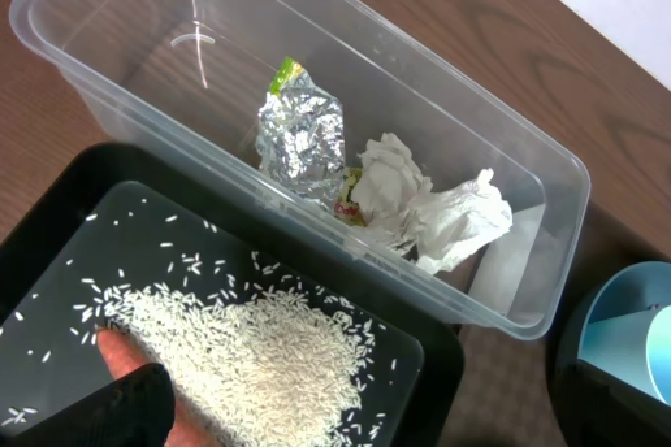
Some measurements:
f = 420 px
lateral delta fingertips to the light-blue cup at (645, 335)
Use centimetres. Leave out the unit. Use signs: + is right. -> 18.9
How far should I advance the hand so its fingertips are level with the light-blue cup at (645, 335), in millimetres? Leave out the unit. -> 150
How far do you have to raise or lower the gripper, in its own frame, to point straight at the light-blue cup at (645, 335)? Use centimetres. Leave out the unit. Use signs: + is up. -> -11.1
